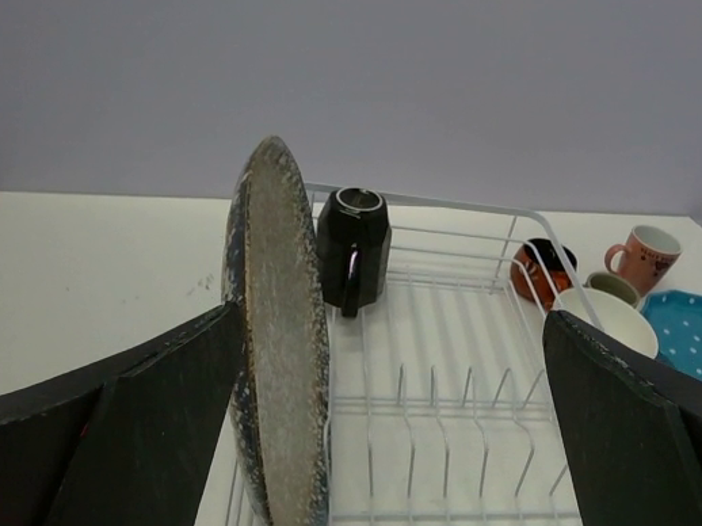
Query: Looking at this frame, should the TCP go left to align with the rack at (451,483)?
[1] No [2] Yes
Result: 1
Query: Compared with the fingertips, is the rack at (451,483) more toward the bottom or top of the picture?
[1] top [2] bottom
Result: 2
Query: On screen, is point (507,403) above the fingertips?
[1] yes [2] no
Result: 2
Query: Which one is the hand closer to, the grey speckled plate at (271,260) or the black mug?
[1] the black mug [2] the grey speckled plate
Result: 2
